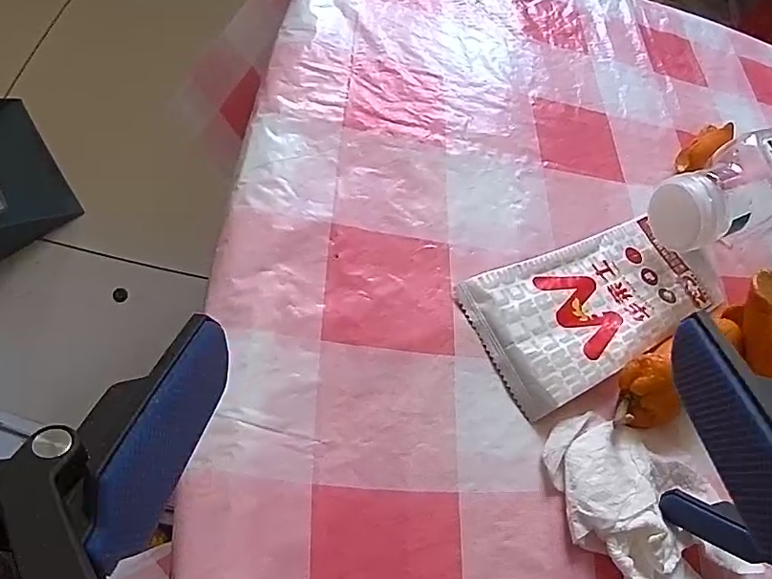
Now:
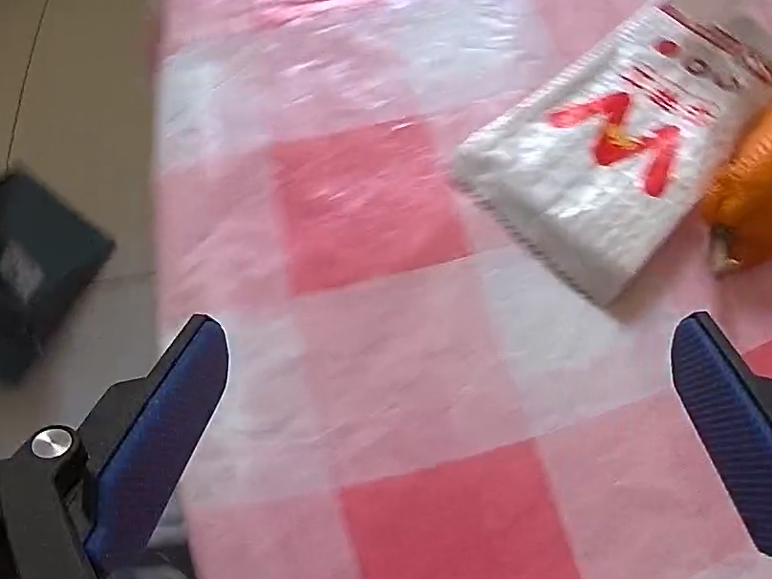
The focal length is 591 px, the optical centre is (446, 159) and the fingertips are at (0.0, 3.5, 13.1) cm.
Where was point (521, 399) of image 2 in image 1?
[457, 465]
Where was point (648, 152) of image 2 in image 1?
[595, 327]
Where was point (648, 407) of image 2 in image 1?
[540, 498]
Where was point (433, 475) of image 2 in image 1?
[381, 496]
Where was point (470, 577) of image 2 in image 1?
[384, 576]
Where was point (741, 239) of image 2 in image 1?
[640, 406]
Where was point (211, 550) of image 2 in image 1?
[197, 501]
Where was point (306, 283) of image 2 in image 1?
[331, 333]
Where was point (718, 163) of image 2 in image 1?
[640, 350]
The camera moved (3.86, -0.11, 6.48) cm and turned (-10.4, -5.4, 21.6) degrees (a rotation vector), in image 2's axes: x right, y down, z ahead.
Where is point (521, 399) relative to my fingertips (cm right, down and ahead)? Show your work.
In image 1: (457, 465)
Lens distortion: too large to triangulate
Depth by eye ≈ 15.5 cm
Right of the camera ≈ 2.1 cm
Down from the camera ≈ 6.7 cm
From the fingertips = (right, down, depth) - fingertips = (2.1, 6.7, 15.5) - (0.0, 3.5, 13.1) = (2.1, 3.2, 2.4) cm
Would closing now pinch that exact spot? no
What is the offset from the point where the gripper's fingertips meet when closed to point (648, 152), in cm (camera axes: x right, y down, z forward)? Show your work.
In image 1: (595, 327)
Lens distortion: too large to triangulate
Depth by eye ≈ 19.4 cm
Right of the camera ≈ 6.9 cm
Down from the camera ≈ -0.2 cm
From the fingertips = (right, down, depth) - fingertips = (6.9, -0.2, 19.4) - (0.0, 3.5, 13.1) = (6.9, -3.7, 6.3) cm
Would closing now pinch that exact spot? no
